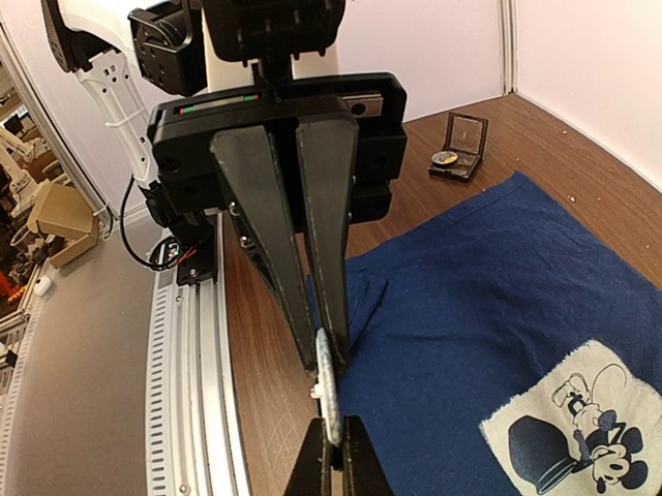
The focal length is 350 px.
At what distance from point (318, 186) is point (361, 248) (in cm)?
37.1

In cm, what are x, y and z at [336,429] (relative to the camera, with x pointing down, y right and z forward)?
(4.5, 0.0, 7.8)

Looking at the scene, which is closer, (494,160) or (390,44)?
(494,160)

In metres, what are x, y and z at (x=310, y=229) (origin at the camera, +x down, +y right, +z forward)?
(-0.005, -0.007, 0.102)

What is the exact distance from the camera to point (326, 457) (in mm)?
70

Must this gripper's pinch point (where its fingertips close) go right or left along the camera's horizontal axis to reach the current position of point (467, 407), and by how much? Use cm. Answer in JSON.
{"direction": "right", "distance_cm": 12.3}

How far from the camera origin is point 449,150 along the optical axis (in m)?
0.576

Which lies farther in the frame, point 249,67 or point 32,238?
point 32,238

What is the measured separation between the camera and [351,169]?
108mm

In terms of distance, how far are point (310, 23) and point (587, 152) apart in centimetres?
63.8

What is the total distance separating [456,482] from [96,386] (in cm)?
47.6

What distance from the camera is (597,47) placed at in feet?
1.448

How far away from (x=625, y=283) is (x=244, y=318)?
0.486m

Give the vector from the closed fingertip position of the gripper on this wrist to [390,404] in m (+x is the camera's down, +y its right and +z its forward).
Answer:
(0.101, 0.051, 0.224)

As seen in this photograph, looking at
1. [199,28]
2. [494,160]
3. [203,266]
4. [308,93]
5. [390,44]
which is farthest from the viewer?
[390,44]

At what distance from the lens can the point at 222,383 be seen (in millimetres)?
373

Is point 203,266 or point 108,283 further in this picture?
point 108,283

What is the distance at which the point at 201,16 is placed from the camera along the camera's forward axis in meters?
0.166

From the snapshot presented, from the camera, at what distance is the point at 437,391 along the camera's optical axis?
31.5 centimetres

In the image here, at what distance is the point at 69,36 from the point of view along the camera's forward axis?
0.266 meters

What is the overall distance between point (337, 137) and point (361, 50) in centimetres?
62.8

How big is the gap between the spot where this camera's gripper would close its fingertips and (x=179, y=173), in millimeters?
103

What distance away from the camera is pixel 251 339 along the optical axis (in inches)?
16.13

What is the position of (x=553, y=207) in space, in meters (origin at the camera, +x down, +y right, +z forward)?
(-0.055, 0.315, 0.439)

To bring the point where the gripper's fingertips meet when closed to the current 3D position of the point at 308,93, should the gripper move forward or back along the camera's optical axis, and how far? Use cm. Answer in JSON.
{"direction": "forward", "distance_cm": 3.2}

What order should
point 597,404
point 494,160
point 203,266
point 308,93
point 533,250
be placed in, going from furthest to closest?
point 494,160
point 203,266
point 533,250
point 597,404
point 308,93

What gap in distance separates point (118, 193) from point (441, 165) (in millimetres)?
669
